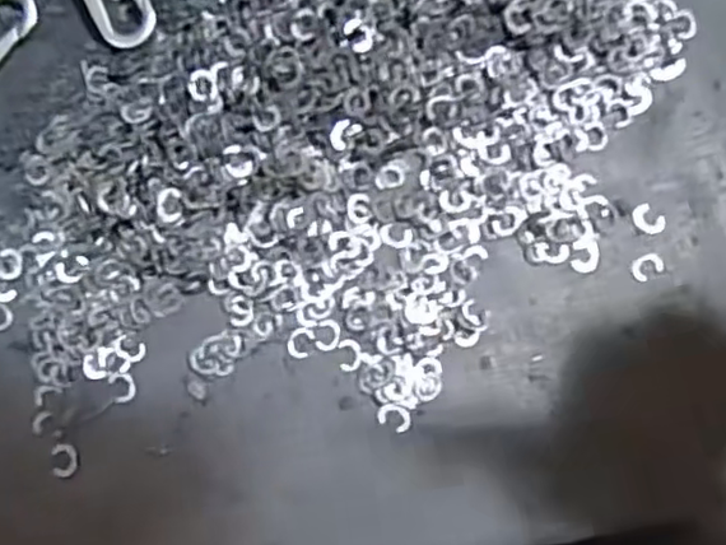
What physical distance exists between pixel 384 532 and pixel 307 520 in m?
0.020

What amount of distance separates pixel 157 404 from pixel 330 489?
0.048 m

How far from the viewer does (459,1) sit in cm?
20.6

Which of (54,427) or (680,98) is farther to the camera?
(680,98)

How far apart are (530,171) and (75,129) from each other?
11.7 centimetres

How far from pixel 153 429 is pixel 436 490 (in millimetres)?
72

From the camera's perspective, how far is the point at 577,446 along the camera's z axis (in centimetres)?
20.7

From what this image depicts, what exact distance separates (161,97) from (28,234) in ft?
0.159

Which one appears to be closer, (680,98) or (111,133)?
(111,133)

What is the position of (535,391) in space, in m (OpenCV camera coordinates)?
(0.042, 0.029, 0.206)

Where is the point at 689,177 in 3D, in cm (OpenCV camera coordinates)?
(8.2, -2.4, 21.6)

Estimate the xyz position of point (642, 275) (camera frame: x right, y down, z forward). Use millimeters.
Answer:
(69, 1, 213)

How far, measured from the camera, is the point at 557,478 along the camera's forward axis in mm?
207

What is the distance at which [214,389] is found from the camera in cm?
19.7

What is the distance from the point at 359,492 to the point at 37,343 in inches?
3.47

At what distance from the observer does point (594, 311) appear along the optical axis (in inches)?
8.28

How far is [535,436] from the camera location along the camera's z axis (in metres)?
0.205

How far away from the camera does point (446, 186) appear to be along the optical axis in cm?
20.6

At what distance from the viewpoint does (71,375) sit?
0.192 m

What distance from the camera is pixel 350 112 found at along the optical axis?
200 millimetres
